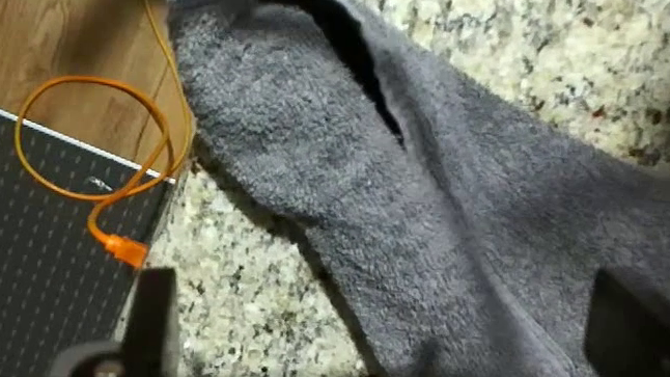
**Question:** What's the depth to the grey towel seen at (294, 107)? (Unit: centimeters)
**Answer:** 29.4 centimeters.

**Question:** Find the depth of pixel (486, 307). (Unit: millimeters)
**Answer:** 323 millimeters.

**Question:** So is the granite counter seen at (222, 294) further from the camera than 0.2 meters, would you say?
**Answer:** Yes.

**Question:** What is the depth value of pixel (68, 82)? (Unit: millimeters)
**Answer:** 1178 millimeters.

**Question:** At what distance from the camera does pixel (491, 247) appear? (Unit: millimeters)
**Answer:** 357 millimeters.

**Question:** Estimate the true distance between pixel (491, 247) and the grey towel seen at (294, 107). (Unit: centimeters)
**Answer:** 12.1 centimeters.

